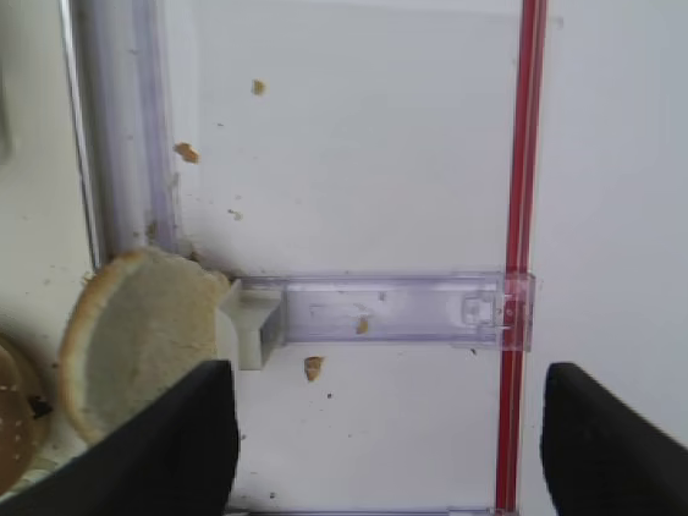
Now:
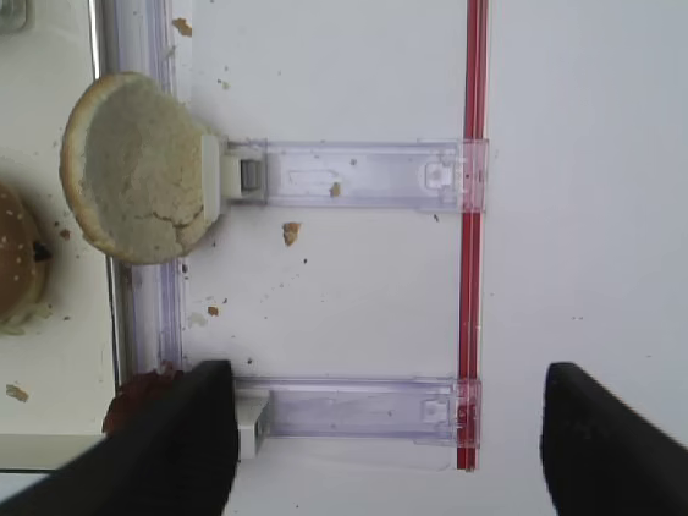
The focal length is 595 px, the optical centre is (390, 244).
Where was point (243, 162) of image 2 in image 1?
[263, 327]
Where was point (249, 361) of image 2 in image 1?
[272, 496]
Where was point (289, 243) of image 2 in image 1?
[311, 379]
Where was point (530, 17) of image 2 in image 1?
[585, 142]
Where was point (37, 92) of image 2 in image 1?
[21, 226]
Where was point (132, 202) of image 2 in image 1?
[141, 388]
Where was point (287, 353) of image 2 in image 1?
[312, 488]
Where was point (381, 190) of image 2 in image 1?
[413, 325]
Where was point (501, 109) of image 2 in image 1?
[548, 241]
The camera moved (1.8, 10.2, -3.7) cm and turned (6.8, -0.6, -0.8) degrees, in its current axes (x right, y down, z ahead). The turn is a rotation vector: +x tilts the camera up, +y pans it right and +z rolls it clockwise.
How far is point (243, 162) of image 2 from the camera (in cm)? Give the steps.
Match in image 1: (263, 327)
Lens distortion: small
With the camera's turn undone = (263, 327) rotated by (-6.8, 0.6, 0.8) degrees = (265, 398)
Disparity in y = 398 - 162 = 236 px
Pixels from centre = 398 - 244 = 154 px
Depth = (focal length × move down - pixels from centre × move ahead) / disparity = (595 × 10.2 - 154 × (-3.7)) / 236 = (6069 - (-569.8)) / 236 = 6638.8 / 236 = 28.1 cm
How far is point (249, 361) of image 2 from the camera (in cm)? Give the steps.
Match in image 1: (272, 496)
Lens distortion: small
With the camera's turn undone = (272, 496) rotated by (-6.8, 0.6, 0.8) degrees = (267, 582)
Disparity in y = 582 - 361 = 221 px
Pixels from centre = 582 - 244 = 338 px
Depth = (focal length × move down - pixels from centre × move ahead) / disparity = (595 × 10.2 - 338 × (-3.7)) / 221 = (6069 - (-1250.6)) / 221 = 7319.6 / 221 = 33.1 cm
